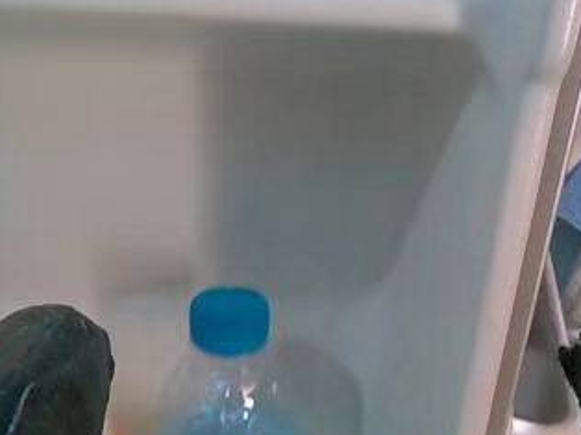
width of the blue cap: 28 millimeters
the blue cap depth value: 265 millimeters
